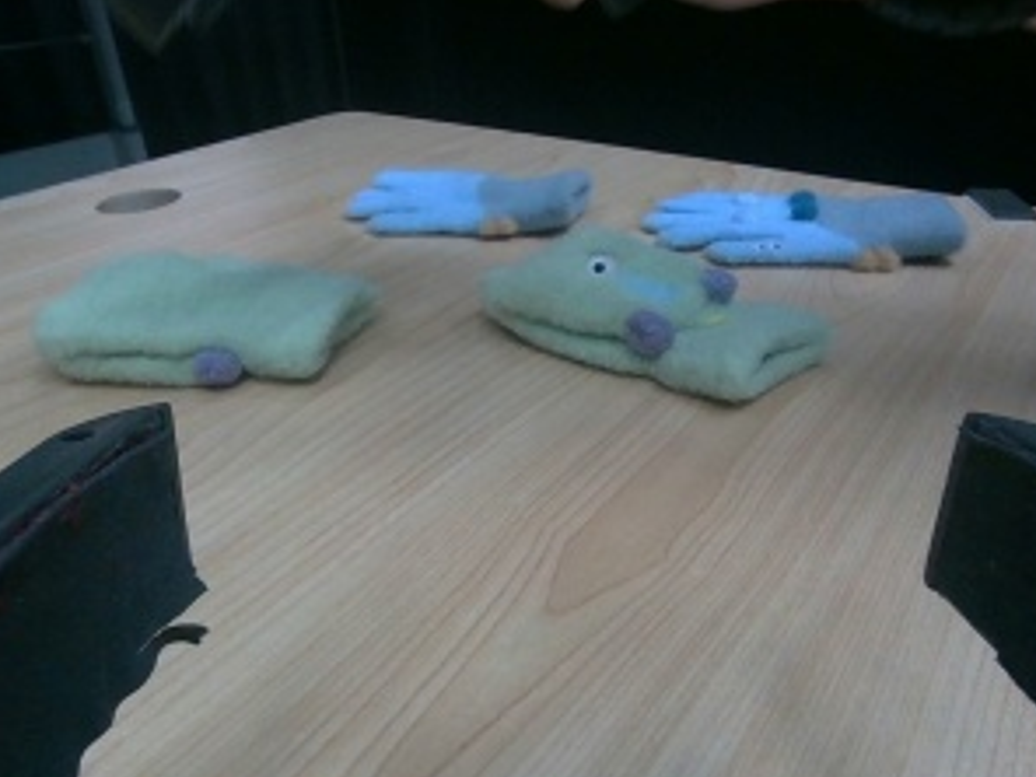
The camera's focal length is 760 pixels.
Relative to the camera, the blue glove at (474, 204) sits at a depth of 397 mm.
At its longest, the green plush toy at (607, 299) measures roughly 112 mm.
From the green mitten at (173, 320) to the blue glove at (474, 204) it is 183 mm.
